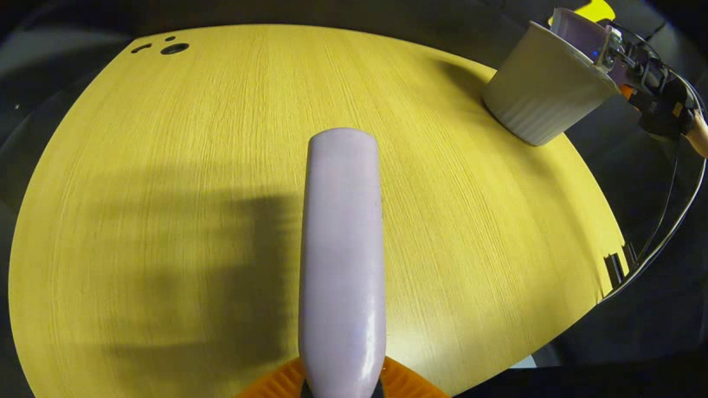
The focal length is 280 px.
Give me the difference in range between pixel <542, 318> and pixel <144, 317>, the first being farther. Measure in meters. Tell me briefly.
Looks like 0.109 metres.

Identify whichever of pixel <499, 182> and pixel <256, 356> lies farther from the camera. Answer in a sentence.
Pixel <499, 182> is the farther one.

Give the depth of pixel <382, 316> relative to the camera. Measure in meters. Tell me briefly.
Approximately 0.106 metres.

